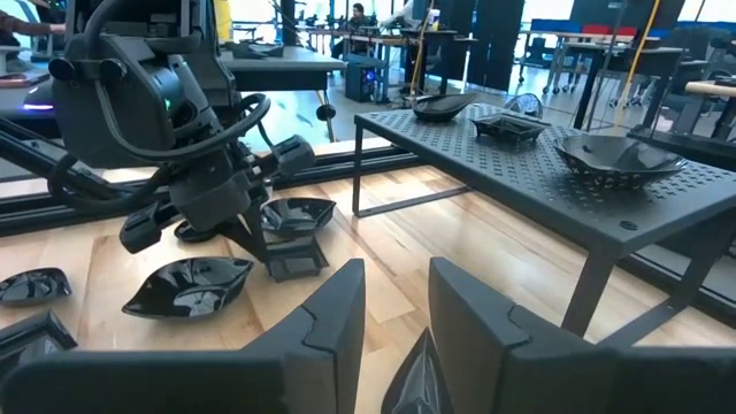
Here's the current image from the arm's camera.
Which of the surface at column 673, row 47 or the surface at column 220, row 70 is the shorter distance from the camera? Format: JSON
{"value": "surface at column 220, row 70"}

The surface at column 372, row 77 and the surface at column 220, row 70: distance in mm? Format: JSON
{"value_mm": 4215}

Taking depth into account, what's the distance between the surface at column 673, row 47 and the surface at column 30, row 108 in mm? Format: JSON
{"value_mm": 3006}

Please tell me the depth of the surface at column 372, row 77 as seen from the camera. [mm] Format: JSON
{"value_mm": 4428}

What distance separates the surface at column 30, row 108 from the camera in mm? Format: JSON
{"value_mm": 670}

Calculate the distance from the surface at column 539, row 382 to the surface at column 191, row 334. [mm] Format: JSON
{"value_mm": 320}

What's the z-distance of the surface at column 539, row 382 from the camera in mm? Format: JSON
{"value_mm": 52}

